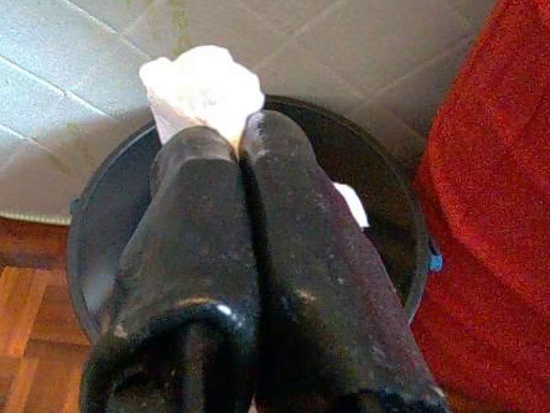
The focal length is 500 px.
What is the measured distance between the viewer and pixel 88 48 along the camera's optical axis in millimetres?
437

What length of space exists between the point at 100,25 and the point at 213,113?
0.38 metres

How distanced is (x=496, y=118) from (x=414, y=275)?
135 mm

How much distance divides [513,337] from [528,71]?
0.24 m

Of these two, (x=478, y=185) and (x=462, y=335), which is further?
(x=462, y=335)

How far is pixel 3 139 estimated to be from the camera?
57.1 cm

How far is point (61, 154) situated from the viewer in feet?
1.94

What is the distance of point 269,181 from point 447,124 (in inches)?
13.28

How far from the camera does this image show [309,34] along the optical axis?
416 mm

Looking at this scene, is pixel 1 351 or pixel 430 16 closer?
pixel 430 16

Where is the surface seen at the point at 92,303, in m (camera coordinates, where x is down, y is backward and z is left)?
(0.079, -0.403, 0.149)

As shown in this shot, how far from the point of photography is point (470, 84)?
343mm

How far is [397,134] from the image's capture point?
0.52m

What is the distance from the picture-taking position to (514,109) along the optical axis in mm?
301

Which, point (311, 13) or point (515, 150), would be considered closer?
point (515, 150)

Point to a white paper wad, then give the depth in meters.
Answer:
(200,92), 0.102 meters

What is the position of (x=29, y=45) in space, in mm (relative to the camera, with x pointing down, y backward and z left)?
(-149, -436, 228)

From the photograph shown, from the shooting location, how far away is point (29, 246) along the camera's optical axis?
75.3 cm
